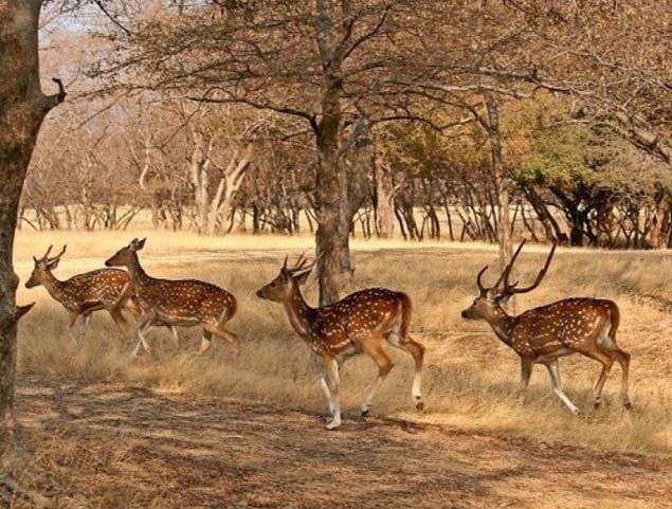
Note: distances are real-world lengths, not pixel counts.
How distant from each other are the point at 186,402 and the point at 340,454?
254cm

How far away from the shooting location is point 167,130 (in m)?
50.1

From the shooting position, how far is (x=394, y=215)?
203 feet

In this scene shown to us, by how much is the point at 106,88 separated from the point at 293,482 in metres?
6.58

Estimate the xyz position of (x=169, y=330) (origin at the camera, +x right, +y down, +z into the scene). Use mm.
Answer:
(-2322, 1065, 16016)

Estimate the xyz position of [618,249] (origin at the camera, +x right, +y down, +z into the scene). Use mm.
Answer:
(11906, -223, 48281)

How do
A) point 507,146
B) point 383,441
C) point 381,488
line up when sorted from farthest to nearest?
1. point 507,146
2. point 383,441
3. point 381,488

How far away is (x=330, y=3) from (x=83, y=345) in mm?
5141

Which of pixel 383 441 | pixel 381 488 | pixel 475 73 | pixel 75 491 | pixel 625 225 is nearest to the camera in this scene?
pixel 75 491

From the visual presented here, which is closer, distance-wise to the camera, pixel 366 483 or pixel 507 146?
pixel 366 483

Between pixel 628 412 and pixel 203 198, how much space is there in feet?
132

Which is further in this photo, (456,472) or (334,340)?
(334,340)

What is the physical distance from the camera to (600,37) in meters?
14.4

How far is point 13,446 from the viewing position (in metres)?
6.66

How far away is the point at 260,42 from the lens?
13.5 meters

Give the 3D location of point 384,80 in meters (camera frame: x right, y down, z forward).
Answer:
(0.55, -1.94, 12.83)

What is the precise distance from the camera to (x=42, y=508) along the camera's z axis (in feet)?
20.3

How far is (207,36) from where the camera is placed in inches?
496

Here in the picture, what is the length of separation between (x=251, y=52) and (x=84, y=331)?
4457 mm

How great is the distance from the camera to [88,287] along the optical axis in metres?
15.3

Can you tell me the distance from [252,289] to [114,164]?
146ft

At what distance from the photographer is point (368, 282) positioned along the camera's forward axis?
24172 millimetres

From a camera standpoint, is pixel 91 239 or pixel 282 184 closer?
pixel 91 239
